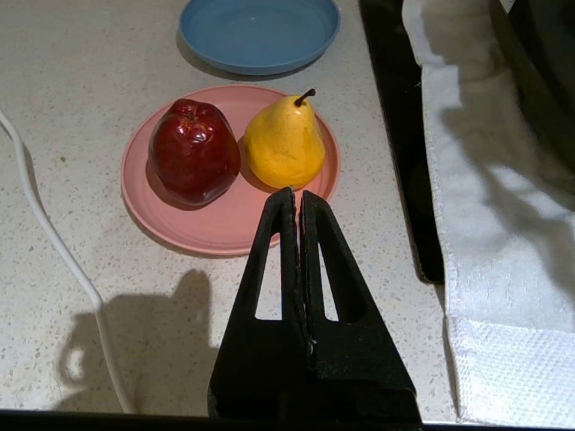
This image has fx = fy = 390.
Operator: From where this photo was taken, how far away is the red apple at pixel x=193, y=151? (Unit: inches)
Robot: It's about 11.8 inches away.
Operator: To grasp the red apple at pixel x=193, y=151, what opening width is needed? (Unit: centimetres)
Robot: Approximately 7.2 centimetres.
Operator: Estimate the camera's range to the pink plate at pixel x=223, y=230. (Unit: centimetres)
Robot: Close to 34.4 centimetres.
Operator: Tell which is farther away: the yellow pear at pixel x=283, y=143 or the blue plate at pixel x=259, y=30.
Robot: It would be the blue plate.
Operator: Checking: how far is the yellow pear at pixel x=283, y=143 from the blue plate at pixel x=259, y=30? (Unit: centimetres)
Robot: approx 26.9 centimetres
